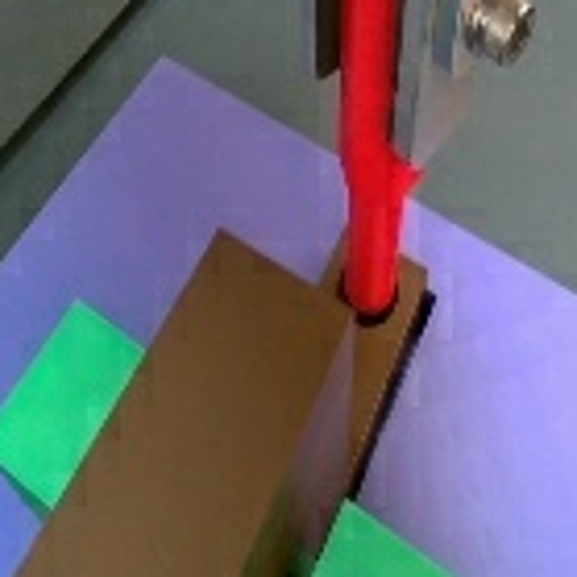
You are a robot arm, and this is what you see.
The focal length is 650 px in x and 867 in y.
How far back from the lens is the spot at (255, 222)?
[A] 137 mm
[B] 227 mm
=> B
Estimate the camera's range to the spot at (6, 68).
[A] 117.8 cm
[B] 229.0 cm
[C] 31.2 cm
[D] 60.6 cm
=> C
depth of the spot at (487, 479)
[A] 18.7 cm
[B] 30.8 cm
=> A
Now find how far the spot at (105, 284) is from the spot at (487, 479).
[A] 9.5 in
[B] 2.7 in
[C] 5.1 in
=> C
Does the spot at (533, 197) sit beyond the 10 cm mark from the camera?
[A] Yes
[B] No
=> A
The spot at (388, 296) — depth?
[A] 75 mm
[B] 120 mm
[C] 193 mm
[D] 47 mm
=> C
